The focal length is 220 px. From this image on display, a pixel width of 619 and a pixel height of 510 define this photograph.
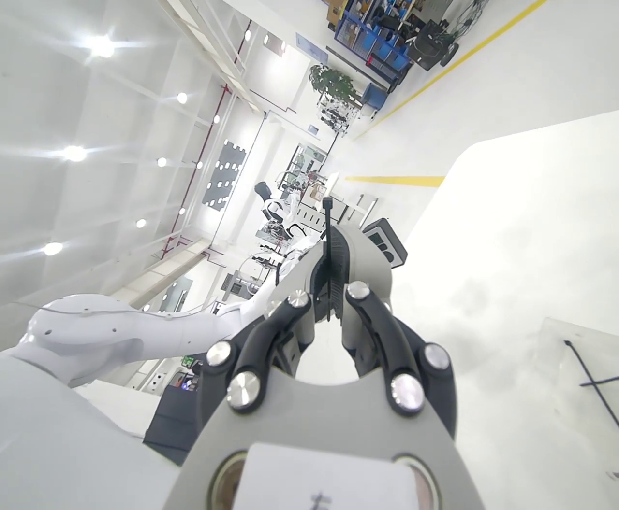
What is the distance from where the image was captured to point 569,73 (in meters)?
1.16

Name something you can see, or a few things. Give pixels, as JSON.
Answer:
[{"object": "tie", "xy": [328, 212]}]

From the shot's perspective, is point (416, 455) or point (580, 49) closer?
point (416, 455)

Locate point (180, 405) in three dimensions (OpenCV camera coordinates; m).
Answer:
(-2.591, 2.930, 3.785)

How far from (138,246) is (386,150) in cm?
648.0

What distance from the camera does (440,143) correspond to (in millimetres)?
2025

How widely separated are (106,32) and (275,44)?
3.58 metres

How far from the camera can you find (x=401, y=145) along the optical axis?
9.439 feet

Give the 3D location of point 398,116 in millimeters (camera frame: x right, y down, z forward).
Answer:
(1161, -2026, 3554)

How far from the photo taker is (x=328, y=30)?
3905 mm

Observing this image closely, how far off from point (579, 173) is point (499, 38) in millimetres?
2598

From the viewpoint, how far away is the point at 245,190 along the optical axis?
661.7 centimetres

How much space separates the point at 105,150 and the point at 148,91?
1.40 meters

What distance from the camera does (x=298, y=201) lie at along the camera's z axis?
2.93 m

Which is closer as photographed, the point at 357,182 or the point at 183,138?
the point at 357,182

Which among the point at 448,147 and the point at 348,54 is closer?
the point at 448,147

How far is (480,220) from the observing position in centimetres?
41.9

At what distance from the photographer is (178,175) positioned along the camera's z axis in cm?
598.8
